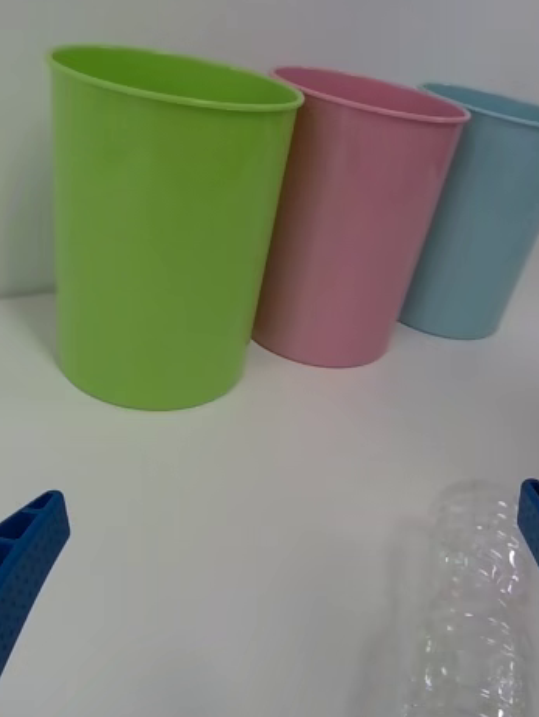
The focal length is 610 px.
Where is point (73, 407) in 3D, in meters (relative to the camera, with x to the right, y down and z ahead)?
(-0.140, 0.035, 0.447)

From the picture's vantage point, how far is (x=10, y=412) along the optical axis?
0.432 metres

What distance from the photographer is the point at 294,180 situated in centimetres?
46.6

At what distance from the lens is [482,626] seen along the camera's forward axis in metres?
0.312

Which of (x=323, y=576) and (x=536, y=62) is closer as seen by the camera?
(x=323, y=576)

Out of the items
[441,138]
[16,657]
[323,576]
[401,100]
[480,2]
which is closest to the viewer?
[16,657]

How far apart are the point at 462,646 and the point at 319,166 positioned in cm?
32.7

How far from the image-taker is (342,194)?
0.455m

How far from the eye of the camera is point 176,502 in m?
0.388

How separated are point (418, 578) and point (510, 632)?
0.067 meters

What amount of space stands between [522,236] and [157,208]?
37.7 centimetres

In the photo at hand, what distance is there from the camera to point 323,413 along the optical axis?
0.489m

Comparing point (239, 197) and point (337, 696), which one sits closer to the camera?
point (337, 696)

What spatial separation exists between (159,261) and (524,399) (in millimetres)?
357

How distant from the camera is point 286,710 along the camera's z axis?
0.286 metres

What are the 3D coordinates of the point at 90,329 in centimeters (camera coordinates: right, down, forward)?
(-12.3, -2.0, 42.8)

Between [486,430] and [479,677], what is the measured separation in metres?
0.246

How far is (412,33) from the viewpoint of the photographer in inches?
24.29

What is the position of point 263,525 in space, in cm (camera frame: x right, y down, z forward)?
(-0.3, 10.2, 38.2)

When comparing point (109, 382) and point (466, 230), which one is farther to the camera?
point (466, 230)

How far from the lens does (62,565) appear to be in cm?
33.8

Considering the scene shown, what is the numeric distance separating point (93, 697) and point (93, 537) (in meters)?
0.092

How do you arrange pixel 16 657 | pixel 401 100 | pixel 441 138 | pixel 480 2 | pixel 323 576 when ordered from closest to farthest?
pixel 16 657, pixel 323 576, pixel 441 138, pixel 401 100, pixel 480 2
